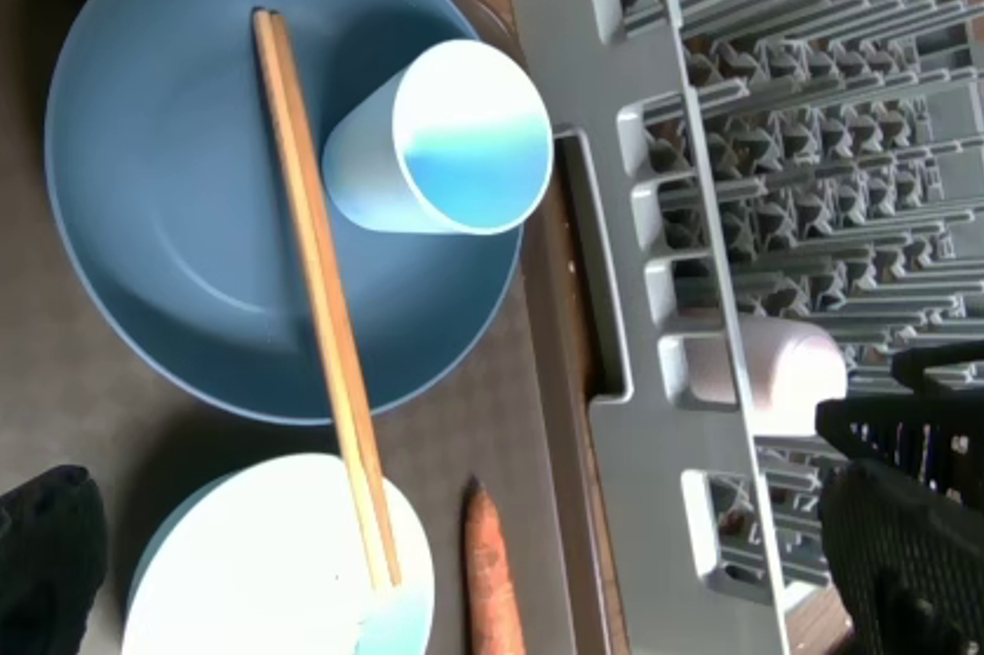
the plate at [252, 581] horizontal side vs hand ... left
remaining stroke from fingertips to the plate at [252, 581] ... 0.140 m
